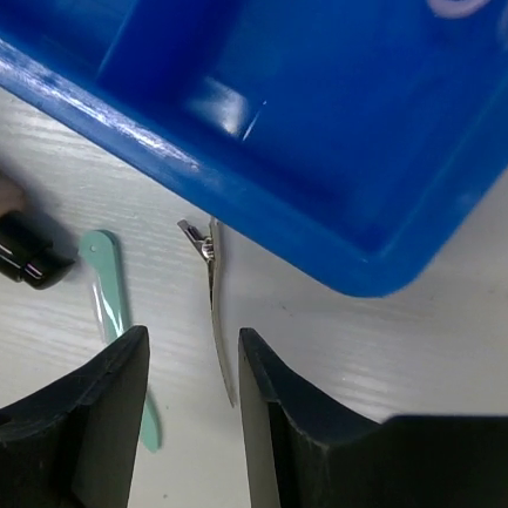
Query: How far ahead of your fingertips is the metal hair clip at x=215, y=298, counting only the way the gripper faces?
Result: Approx. 1.4 inches.
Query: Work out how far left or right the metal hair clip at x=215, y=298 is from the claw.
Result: 0.3 inches right.
